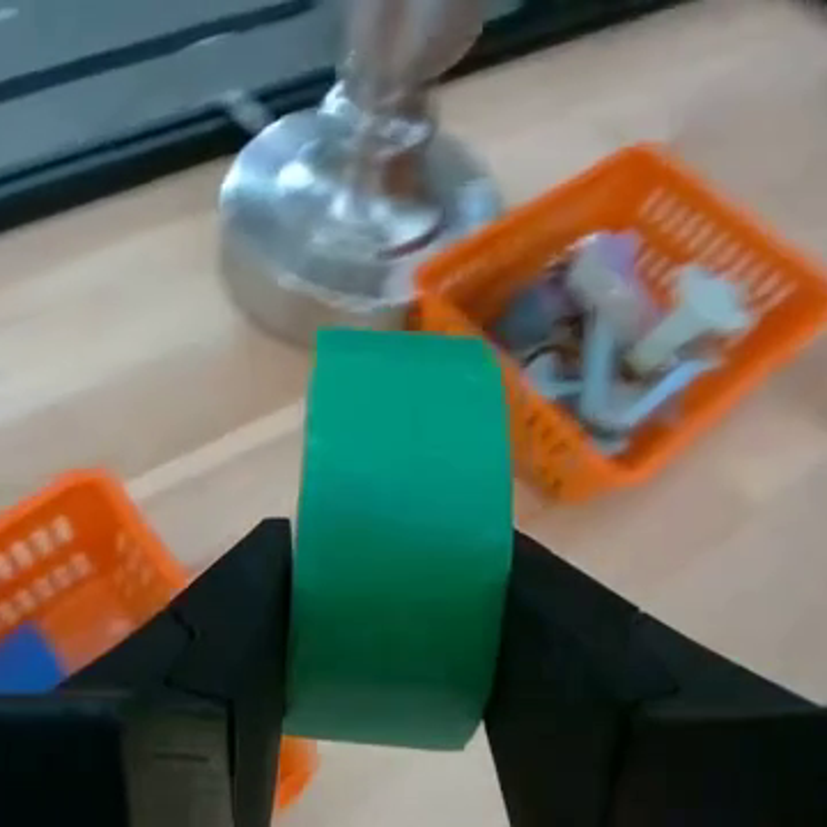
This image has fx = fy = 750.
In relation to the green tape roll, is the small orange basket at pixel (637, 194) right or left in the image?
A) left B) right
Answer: B
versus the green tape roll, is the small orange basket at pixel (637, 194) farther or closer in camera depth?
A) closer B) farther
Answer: B
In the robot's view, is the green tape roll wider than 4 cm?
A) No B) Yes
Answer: A
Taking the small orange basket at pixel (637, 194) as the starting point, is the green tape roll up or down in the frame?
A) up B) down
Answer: B
